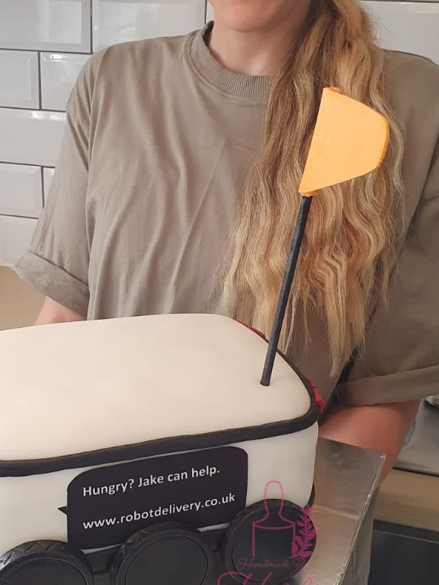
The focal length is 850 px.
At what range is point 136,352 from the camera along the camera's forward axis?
59 centimetres

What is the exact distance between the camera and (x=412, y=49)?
1.30 m

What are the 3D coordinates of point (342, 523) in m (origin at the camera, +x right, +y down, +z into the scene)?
(0.09, 0.17, 0.64)

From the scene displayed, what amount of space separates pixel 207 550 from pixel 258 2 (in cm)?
54

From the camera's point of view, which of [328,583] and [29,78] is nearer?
[328,583]

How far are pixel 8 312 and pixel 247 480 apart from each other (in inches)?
36.0

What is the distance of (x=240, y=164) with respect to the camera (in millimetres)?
906

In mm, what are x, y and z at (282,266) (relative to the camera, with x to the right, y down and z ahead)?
(60, -25, 831)

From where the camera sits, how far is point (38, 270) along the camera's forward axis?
1.00m

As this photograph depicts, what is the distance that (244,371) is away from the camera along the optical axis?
59cm

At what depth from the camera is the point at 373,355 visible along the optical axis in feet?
2.90

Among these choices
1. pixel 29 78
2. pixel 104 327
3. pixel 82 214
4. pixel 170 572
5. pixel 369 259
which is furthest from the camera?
pixel 29 78

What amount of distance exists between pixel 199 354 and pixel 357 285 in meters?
0.28

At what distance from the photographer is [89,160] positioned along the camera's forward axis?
973 mm

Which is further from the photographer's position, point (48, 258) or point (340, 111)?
point (48, 258)

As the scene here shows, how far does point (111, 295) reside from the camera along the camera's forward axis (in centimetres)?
94

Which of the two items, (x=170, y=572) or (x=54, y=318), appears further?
(x=54, y=318)

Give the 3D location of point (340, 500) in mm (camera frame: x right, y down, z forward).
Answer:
(92, 160, 664)

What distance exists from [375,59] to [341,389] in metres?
0.34

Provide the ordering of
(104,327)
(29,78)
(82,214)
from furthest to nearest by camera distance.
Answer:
1. (29,78)
2. (82,214)
3. (104,327)

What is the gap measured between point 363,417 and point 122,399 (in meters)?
0.40

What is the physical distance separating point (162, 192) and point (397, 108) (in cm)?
25

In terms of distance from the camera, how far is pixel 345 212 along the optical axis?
823 mm
